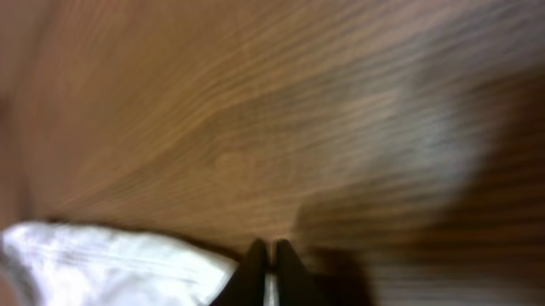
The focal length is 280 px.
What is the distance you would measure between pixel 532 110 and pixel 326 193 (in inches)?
2.68

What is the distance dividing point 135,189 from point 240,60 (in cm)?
13.3

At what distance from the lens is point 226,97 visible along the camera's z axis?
138 mm

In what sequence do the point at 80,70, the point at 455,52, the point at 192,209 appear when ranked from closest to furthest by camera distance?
1. the point at 455,52
2. the point at 192,209
3. the point at 80,70

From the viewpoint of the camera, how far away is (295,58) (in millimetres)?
113

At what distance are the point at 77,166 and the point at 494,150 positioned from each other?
1.008 ft

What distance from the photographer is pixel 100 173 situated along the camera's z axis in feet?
0.768

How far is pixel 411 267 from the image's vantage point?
0.098 metres

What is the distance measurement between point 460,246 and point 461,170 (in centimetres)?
2.5

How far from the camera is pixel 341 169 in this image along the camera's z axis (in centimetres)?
10.9

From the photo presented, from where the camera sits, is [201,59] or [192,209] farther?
[192,209]

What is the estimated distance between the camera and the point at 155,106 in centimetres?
17.4

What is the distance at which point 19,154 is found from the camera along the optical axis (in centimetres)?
37.1

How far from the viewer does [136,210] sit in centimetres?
20.6

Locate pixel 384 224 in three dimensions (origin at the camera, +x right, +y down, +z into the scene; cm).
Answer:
(4.2, 2.7, 10.2)

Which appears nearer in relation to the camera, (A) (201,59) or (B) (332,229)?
(B) (332,229)

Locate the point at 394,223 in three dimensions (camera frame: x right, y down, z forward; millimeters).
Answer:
(45, 26, 100)
